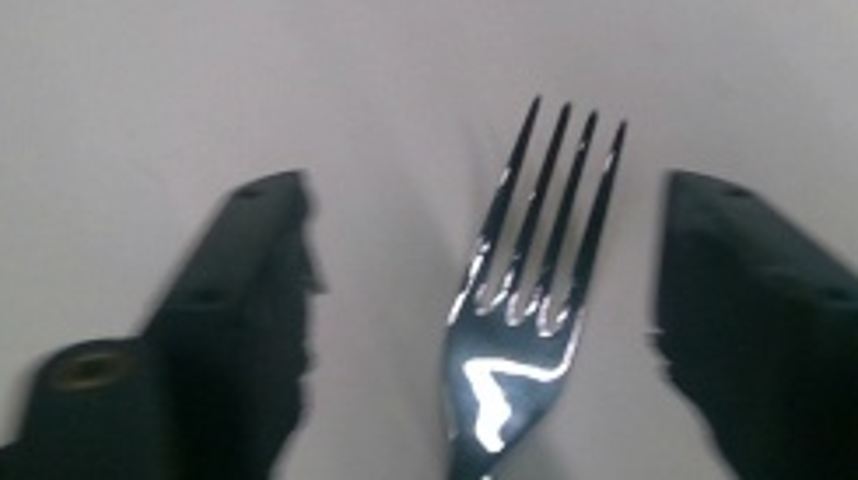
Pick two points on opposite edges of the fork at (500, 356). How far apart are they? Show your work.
Real size ≈ 2.4 cm
Opposite edges: (446, 344), (566, 371)
Size in pixels = √((566 - 446)² + (371 - 344)²) = 123 px
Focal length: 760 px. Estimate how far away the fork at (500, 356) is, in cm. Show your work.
Depth = focal length · real size / size in pixels = 760 · 2.4 / 123 = 14.8 cm
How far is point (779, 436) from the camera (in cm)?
7.2
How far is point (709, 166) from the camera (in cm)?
16.2
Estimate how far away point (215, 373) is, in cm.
7.0
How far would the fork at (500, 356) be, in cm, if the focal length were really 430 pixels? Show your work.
Depth = focal length · real size / size in pixels = 430 · 2.4 / 123 = 8.4 cm
